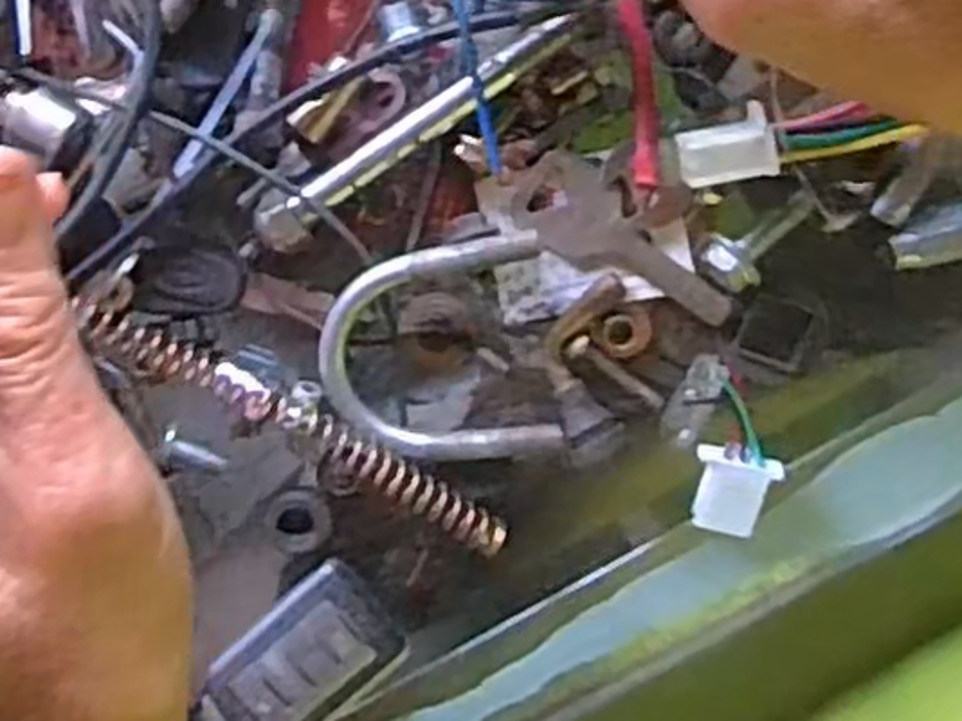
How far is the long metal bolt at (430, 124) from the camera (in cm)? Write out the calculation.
Edge pixels: (258, 233), (580, 19)
Physical span: about 9.5 cm
Span in the image = sqrt((580 - 258)^2 + (233 - 19)^2) = 387 px
Focal length: about 1170 px
Distance from the camera = focal length * physical span / span in the image = 1170 * 9.5 / 387 = 28.7 cm
